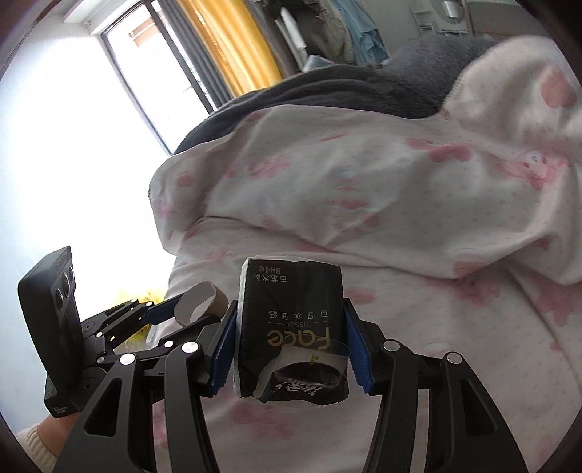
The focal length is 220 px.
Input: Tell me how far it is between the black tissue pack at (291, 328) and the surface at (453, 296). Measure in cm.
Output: 13.5 cm
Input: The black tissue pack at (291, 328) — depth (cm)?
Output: 9.7 cm
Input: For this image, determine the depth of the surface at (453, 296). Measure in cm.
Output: 14.0 cm
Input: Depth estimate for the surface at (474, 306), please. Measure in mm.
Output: 126 mm
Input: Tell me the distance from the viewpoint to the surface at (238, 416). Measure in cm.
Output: 12.8 cm
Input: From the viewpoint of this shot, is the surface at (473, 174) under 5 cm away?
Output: No
